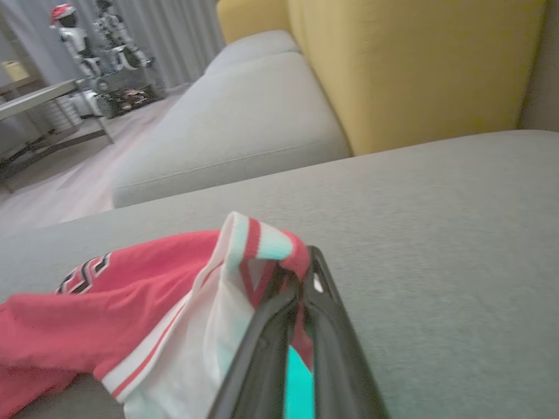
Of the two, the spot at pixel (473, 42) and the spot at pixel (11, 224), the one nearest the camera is the spot at pixel (473, 42).
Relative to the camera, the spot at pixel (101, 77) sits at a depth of 118 inches.
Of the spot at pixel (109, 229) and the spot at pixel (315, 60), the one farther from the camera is the spot at pixel (315, 60).
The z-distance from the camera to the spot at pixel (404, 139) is 21 inches.
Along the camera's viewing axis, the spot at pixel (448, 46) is 17 inches out.
